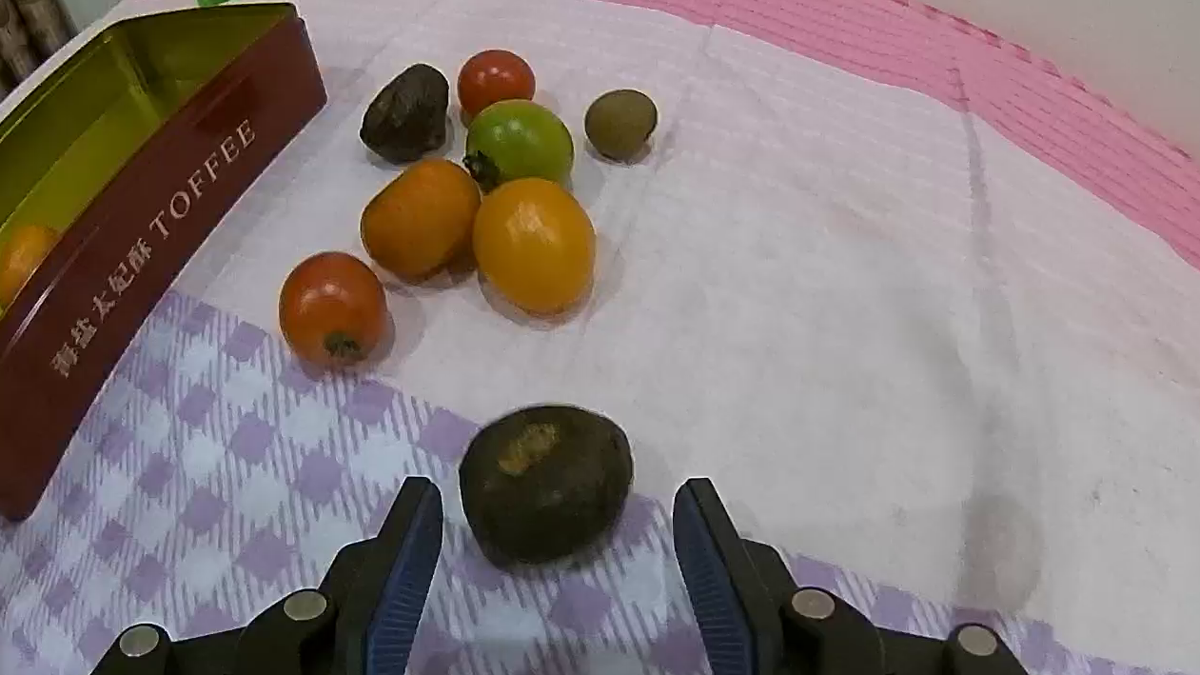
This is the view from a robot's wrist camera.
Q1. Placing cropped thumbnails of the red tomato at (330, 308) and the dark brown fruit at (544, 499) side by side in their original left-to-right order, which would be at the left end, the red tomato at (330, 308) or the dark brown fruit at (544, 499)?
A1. the red tomato

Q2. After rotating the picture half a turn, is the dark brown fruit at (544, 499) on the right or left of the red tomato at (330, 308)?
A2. left

